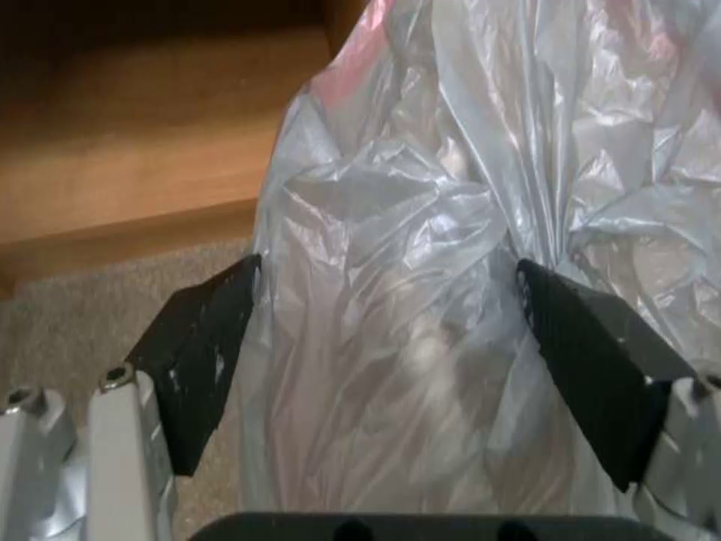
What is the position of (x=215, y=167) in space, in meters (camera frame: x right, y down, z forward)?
(-0.146, -0.076, 0.366)

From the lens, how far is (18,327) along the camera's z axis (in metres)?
0.353

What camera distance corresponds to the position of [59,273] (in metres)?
0.368

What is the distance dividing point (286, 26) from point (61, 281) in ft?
1.073

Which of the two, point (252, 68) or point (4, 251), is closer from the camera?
point (4, 251)

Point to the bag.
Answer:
[420, 187]

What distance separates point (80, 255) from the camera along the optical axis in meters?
0.356

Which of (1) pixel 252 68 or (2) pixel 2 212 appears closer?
(2) pixel 2 212

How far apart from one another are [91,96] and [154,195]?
13.4 centimetres

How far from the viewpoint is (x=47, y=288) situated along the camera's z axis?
0.368m

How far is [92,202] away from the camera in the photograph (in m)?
0.340

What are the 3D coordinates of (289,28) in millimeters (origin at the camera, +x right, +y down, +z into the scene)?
(-88, -222, 450)

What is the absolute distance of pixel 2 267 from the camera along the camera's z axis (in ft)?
1.124

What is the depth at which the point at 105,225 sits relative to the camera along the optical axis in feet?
1.094

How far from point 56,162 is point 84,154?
25 mm

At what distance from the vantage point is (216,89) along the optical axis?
0.407 metres

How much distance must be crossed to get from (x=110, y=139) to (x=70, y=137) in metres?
0.039
